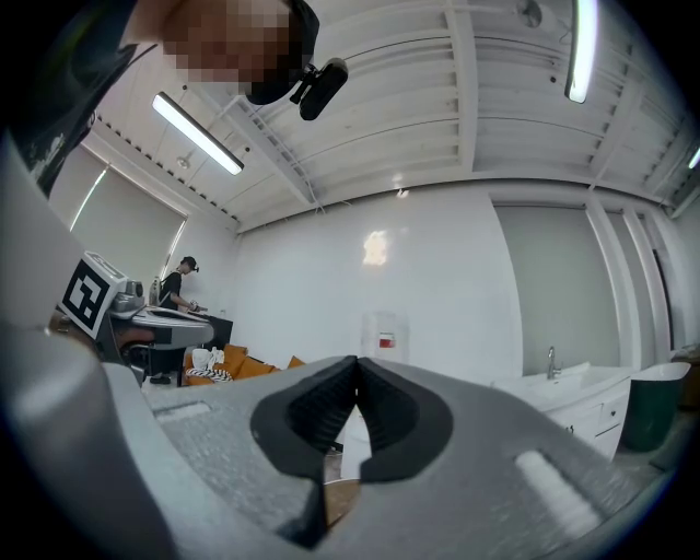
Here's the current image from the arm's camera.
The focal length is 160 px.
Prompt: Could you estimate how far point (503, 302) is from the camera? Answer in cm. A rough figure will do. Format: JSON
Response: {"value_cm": 107}

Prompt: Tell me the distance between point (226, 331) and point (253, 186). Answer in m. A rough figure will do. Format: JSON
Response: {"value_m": 2.25}

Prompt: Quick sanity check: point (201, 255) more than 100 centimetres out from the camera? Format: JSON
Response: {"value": true}

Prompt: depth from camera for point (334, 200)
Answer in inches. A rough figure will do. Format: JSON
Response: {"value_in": 81}

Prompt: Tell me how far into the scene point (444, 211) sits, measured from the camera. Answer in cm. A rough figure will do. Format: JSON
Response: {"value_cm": 155}

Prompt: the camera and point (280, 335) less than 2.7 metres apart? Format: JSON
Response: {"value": true}

